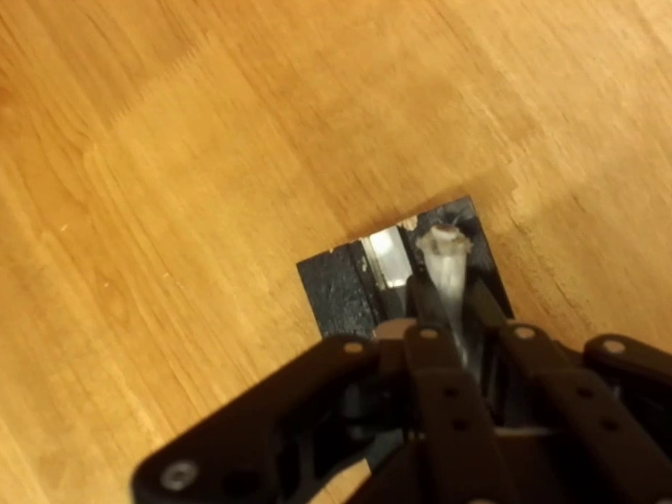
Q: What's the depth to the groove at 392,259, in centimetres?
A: 19.2 centimetres.
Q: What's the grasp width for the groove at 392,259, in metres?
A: 0.015 metres.
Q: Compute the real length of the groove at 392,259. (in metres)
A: 0.021 metres.
